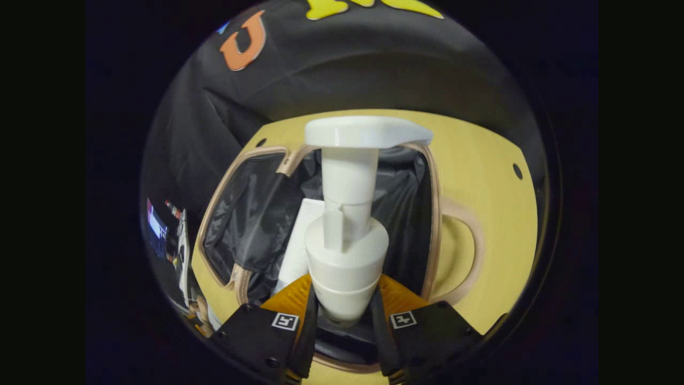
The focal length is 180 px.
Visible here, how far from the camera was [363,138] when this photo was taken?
50mm

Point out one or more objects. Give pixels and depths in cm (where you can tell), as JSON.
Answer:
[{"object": "yellow bench", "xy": [497, 203]}, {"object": "open suitcase", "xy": [435, 214]}, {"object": "white flat product", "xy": [298, 246]}, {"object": "white pump bottle", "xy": [346, 251], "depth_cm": 7.6}]

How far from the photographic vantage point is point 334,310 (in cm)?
10.3

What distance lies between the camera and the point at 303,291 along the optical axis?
104mm

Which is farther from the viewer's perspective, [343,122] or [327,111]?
[327,111]

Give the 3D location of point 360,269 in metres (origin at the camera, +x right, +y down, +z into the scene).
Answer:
(0.009, 0.031, 0.074)

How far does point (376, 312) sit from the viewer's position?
8.5 cm

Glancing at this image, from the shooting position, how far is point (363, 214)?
0.073 metres

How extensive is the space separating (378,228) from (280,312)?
0.075 meters

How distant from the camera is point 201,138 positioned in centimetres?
52.6

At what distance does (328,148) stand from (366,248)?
2.02 inches

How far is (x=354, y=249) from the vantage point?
0.253 ft

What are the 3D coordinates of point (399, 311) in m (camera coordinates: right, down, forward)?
(0.033, 0.065, 0.078)

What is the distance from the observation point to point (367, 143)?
0.167 ft

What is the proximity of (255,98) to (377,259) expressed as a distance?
672mm

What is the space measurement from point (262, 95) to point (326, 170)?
62.9 cm

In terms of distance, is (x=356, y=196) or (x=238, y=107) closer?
(x=356, y=196)

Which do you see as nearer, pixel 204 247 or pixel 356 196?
pixel 356 196
